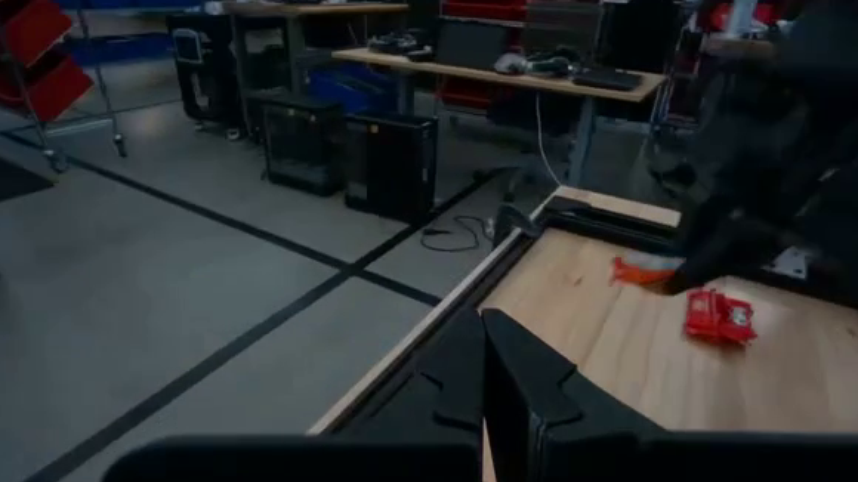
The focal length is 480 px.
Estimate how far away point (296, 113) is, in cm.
279.6
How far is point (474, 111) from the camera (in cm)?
339.6
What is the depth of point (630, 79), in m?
2.354
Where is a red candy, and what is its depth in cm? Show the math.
Location: (721, 315)
Edges: (685, 314), (751, 321)
Size in the image = √((751 - 685)² + (321 - 314)²) = 66 px
Actual size ≈ 6.9 cm
Depth = focal length · actual size / size in the image = 480 · 6.9 / 66 = 50.2 cm
